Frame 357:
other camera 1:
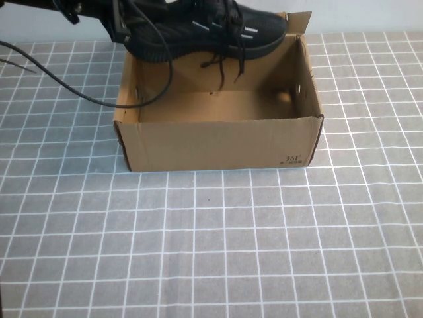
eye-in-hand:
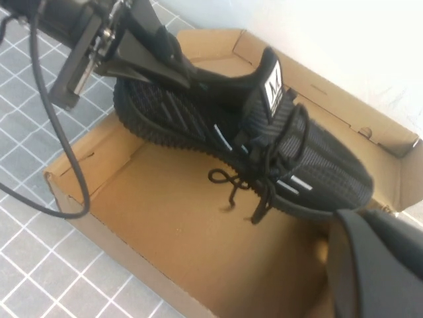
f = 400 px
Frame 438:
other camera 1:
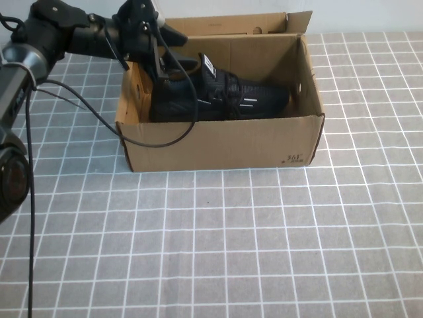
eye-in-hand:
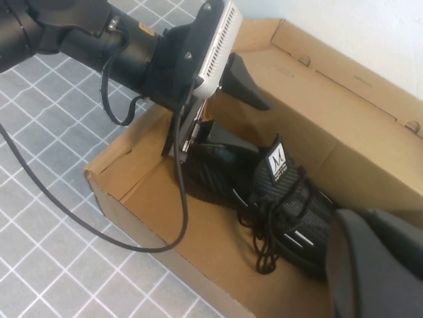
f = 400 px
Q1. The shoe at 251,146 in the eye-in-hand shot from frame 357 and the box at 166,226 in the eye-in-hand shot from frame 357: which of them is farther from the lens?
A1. box

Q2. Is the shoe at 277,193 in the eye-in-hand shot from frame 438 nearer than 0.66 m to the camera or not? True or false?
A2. true

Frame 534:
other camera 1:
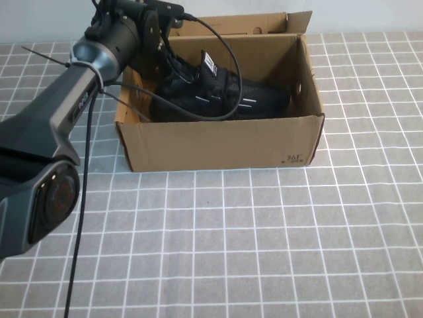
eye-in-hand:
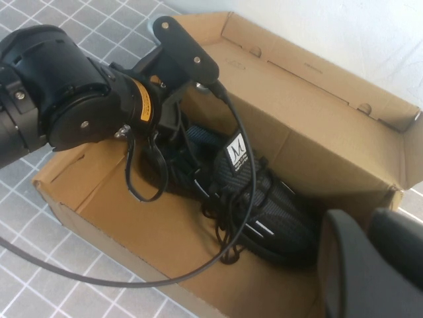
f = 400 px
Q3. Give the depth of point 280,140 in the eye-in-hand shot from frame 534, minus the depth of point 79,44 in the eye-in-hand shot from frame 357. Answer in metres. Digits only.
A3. 0.194

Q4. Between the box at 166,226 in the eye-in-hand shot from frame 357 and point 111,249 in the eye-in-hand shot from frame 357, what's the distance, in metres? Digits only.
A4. 0.088

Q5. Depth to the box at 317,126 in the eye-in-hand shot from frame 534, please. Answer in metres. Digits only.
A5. 0.477

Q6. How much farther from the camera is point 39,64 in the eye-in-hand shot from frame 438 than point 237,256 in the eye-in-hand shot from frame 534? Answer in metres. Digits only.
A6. 0.124

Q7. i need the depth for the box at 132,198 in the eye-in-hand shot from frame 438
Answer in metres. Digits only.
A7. 0.527

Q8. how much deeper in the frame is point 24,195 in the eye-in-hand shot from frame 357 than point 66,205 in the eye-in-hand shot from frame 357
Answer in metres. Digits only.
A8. 0.085

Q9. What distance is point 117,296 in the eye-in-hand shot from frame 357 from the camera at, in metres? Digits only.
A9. 0.479

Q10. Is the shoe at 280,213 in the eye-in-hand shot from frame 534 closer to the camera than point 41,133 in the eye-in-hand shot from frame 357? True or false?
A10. true

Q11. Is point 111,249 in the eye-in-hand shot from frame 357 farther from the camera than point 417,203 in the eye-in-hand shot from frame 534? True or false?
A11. false

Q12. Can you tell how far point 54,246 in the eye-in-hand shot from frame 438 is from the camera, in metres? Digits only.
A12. 0.491

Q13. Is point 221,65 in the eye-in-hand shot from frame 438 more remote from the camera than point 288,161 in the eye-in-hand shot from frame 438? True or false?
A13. false

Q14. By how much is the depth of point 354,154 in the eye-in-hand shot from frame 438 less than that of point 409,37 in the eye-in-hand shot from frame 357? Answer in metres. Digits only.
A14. 0.069

